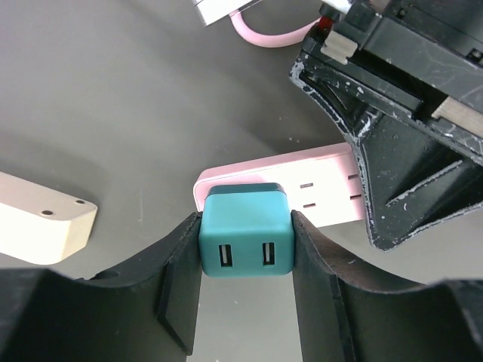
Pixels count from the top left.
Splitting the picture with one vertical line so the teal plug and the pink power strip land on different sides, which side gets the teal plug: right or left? left
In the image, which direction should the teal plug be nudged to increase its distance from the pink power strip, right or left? left
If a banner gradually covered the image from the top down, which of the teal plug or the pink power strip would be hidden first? the pink power strip
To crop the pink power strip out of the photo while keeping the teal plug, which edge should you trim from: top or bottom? top
